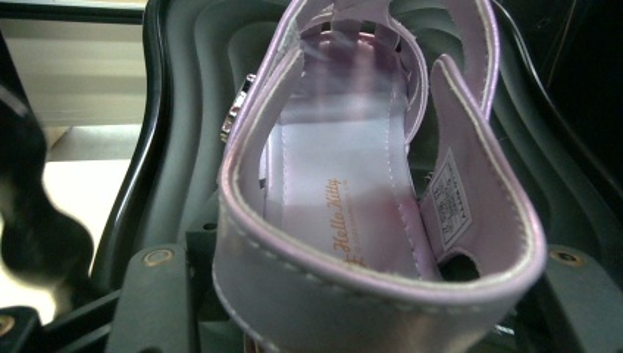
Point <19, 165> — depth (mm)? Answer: 60 mm.
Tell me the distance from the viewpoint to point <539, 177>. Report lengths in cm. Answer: 19.7 cm.
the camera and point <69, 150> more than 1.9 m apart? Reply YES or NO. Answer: NO.
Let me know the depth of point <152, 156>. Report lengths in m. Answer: 0.161 m.
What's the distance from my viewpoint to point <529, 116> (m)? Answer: 0.218 m.
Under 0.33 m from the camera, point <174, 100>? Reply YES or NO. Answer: YES.
